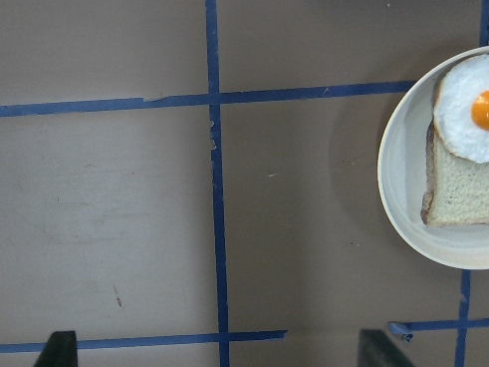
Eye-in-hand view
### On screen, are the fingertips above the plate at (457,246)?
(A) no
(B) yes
(A) no

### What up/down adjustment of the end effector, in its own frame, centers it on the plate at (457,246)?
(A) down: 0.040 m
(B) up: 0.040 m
(A) down: 0.040 m

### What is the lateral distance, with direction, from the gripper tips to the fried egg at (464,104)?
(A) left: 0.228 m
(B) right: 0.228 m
(B) right: 0.228 m

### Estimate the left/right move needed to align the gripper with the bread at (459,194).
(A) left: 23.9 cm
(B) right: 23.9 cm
(B) right: 23.9 cm

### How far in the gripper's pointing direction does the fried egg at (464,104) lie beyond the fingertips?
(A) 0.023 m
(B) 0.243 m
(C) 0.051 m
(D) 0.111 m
(B) 0.243 m

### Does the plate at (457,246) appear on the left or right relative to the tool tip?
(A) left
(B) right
(B) right

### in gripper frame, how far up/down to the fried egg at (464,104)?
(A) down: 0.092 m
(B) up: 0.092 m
(B) up: 0.092 m

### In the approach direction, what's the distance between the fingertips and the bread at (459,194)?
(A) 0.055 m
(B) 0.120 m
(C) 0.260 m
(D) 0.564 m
(C) 0.260 m

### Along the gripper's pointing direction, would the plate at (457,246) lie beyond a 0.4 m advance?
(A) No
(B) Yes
(A) No

